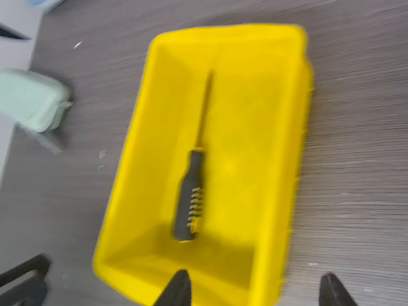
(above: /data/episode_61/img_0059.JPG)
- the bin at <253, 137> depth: 32 centimetres
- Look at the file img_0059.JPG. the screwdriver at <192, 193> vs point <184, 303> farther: the screwdriver at <192, 193>
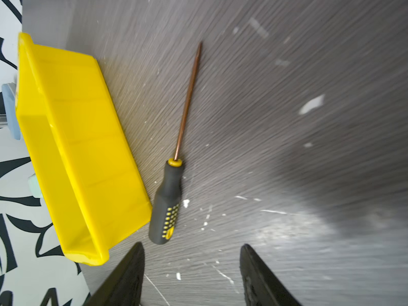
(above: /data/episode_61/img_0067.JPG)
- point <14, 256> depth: 50 centimetres
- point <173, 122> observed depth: 17 centimetres
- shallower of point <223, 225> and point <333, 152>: point <333, 152>
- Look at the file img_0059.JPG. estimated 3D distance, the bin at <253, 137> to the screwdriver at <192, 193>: 9 centimetres
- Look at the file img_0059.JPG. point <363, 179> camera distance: 25 centimetres
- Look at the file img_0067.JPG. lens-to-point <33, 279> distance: 51 centimetres
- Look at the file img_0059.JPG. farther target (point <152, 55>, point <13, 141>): point <13, 141>
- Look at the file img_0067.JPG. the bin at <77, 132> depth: 18 centimetres
